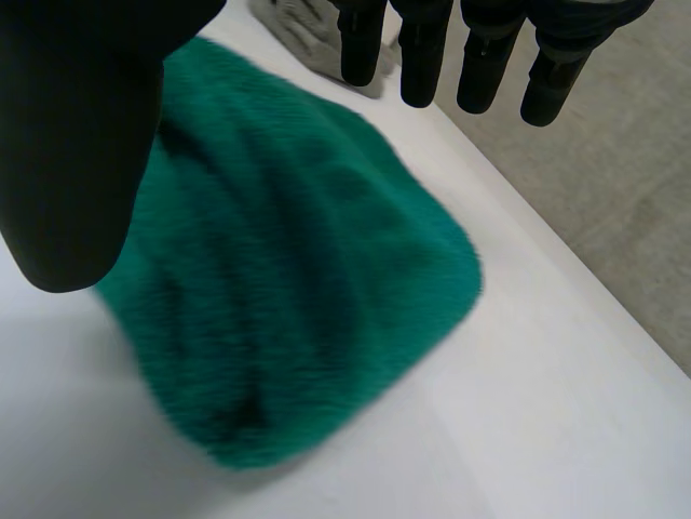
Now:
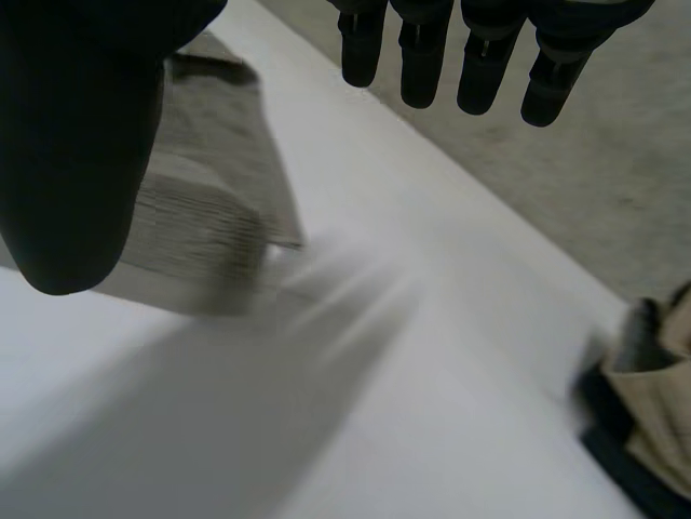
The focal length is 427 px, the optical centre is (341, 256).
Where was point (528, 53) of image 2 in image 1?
out of view
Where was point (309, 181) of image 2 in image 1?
[556, 378]
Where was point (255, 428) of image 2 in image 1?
out of view
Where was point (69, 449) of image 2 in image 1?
out of view
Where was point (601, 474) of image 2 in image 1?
out of view
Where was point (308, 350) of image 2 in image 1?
out of view
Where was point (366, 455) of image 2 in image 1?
out of view
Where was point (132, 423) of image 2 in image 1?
out of view
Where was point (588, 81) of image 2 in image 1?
out of view
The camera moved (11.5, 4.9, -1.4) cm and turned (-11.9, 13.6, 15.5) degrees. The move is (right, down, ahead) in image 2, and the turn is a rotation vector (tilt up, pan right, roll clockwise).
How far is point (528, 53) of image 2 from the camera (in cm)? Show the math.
Same point in image 1: out of view, so can't triangulate
Depth ≈ 59.0 cm
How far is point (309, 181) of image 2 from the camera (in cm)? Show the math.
Same point in image 1: (556, 378)
Lens distortion: small
Corrected for the turn = (556, 378) rotated by (11.9, -13.6, -15.5) degrees = (448, 239)
Shift in x = 448 - 309 = 139 px
Pixels from centre = 448 - 341 = 107 px
Depth = (focal length × move right - pixels from centre × move ahead) / shift = (427 × 11.5 - 107 × (-1.4)) / 139 = (4910.5 - (-149.8)) / 139 = 5060.3 / 139 = 36.4 cm
